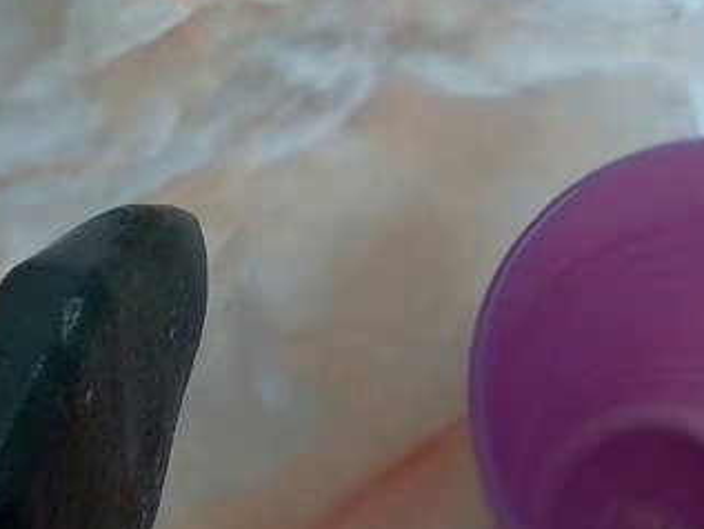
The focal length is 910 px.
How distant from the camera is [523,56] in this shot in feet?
0.794

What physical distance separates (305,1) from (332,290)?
0.097 meters

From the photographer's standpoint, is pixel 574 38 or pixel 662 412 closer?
pixel 662 412

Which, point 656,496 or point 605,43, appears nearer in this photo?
point 656,496

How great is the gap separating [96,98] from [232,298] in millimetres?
79

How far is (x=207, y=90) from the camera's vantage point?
25.2 centimetres

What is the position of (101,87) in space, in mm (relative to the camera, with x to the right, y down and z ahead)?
(-71, -50, 258)

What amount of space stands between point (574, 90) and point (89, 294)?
18.4 centimetres

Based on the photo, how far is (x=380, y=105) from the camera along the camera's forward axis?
0.240m

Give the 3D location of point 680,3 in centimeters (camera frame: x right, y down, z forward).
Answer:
(9.3, -7.3, 24.4)

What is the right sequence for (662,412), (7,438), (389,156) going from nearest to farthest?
(7,438), (662,412), (389,156)

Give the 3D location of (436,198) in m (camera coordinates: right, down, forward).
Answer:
(0.021, -0.016, 0.224)

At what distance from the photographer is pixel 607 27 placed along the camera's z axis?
0.799 ft

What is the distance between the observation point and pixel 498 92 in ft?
0.779

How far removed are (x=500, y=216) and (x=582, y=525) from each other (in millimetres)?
74

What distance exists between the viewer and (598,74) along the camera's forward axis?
0.236 metres

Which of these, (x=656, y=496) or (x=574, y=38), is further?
(x=574, y=38)

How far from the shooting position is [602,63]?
0.779ft

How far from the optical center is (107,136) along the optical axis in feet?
0.818

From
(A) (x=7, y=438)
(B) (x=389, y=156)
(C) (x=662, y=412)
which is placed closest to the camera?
(A) (x=7, y=438)

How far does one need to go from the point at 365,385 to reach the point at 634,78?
0.108 metres

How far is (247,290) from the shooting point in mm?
219
